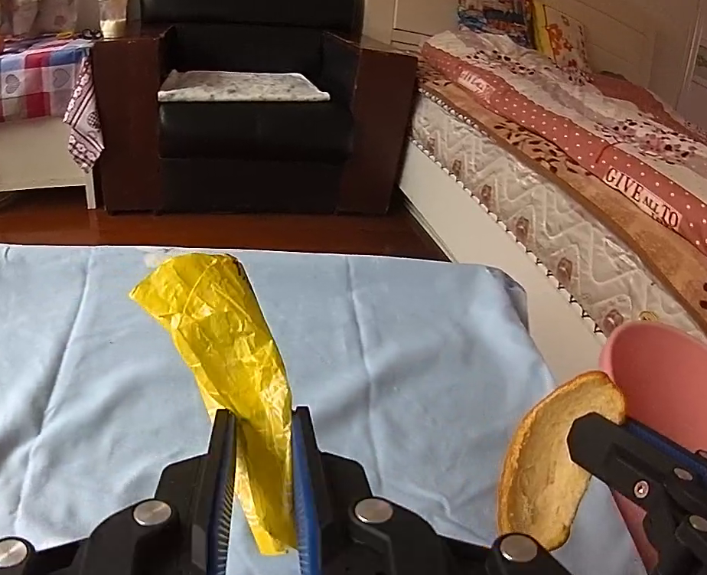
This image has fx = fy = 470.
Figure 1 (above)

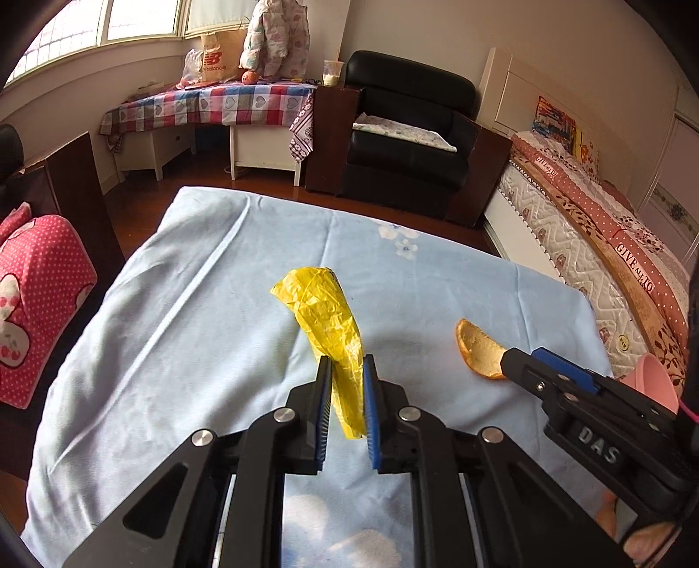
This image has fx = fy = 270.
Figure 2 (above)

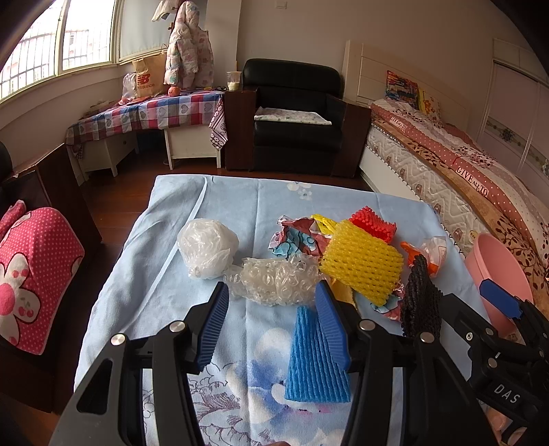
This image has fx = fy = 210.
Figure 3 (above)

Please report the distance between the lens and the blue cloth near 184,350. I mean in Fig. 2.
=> 15.5 cm
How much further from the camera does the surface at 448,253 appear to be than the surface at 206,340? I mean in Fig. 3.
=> 19.3 cm
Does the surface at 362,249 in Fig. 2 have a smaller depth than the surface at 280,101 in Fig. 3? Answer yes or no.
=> Yes
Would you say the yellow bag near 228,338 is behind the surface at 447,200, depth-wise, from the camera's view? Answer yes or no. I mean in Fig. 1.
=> No
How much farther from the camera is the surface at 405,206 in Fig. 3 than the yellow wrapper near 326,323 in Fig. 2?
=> 22.2 cm
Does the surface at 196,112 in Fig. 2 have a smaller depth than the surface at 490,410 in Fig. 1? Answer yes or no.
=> No
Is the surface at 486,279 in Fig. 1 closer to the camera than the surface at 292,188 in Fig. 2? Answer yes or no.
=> Yes
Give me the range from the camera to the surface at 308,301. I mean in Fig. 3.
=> 18.2 cm
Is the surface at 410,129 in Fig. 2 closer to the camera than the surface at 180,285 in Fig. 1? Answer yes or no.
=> No
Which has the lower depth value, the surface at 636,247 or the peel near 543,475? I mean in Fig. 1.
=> The peel near 543,475
